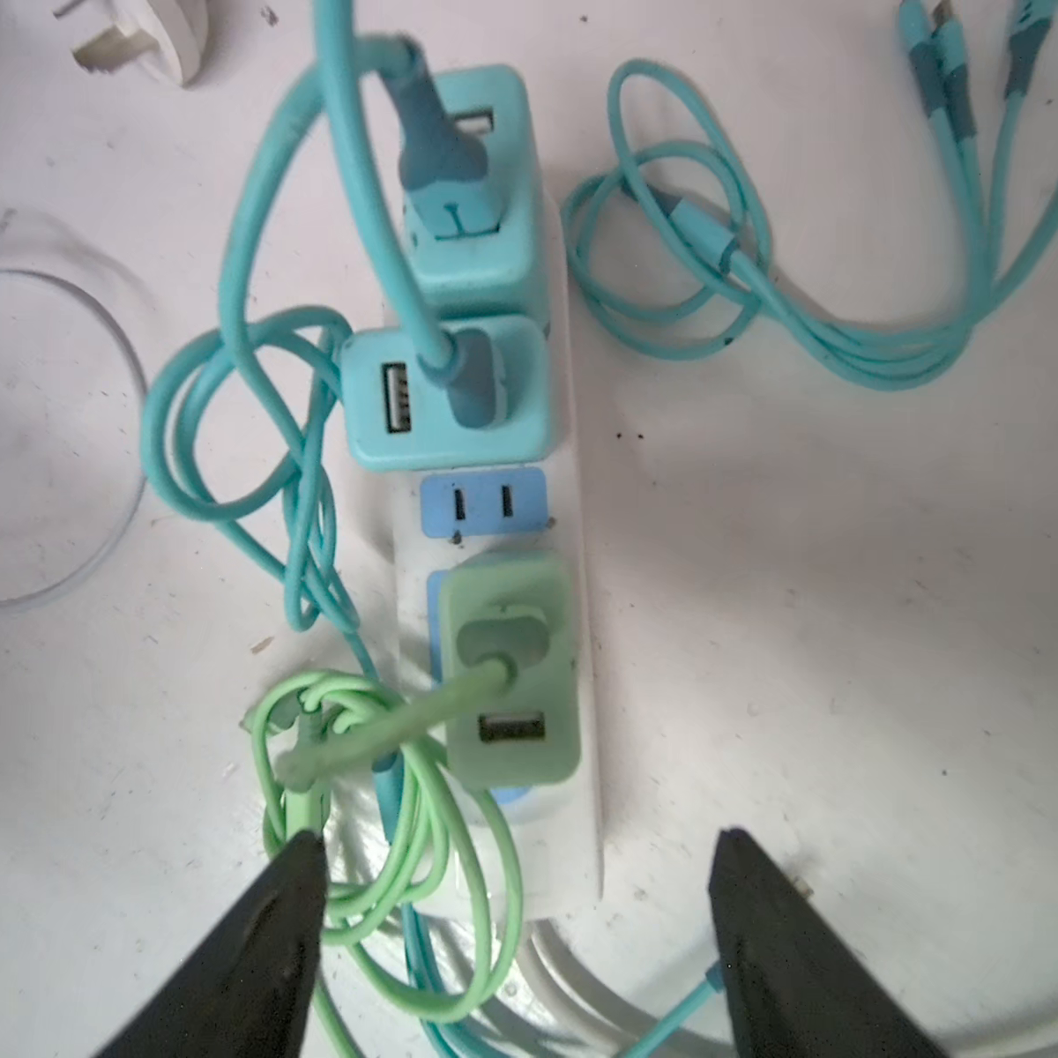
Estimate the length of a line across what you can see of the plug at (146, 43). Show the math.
True span ≈ 3.5 cm
Opposite edges: (84, 43), (205, 43)
Span in pixels = 205 - 84 = 121 px
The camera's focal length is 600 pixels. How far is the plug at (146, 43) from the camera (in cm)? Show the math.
Depth = focal length · true span / span in pixels = 600 · 3.5 / 121 = 17.4 cm
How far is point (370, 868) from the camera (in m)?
0.185
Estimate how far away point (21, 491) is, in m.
0.194
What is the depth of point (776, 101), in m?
0.186
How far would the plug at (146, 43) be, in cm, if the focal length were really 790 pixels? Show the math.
Depth = focal length · true span / span in pixels = 790 · 3.5 / 121 = 22.9 cm
